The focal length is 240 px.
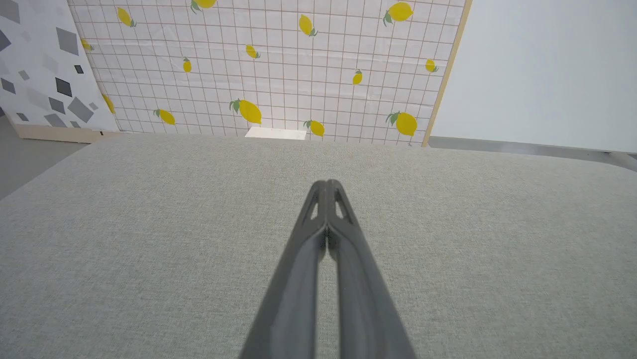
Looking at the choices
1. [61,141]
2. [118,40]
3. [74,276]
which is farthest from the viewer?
[61,141]

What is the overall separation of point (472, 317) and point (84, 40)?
1.179 m

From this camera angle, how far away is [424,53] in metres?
0.728

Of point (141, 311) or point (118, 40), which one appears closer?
point (141, 311)

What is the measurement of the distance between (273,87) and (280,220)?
2.167ft

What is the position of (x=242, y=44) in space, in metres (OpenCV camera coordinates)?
(-0.227, -0.388, 0.751)

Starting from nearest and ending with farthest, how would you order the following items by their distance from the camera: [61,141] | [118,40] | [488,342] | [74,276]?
1. [488,342]
2. [74,276]
3. [118,40]
4. [61,141]

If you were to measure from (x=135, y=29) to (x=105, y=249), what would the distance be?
814mm

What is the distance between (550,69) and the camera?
878mm

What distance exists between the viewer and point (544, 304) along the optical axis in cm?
20.2

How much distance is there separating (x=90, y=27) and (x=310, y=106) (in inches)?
29.14

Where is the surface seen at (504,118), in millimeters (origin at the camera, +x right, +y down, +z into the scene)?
(780, -213, 997)

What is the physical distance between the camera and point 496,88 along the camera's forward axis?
3.050ft

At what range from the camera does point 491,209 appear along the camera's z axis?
29.4 cm

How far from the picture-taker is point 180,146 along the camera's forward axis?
393mm

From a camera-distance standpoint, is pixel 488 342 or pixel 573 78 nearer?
pixel 488 342

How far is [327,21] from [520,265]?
2.372 ft

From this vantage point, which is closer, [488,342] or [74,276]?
[488,342]

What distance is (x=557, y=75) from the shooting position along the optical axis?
0.886 m

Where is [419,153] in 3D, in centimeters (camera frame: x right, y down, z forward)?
(17.0, -2.8, 40.4)

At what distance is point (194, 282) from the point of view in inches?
7.92

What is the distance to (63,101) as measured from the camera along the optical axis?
0.888 m

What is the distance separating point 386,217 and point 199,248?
0.633 ft
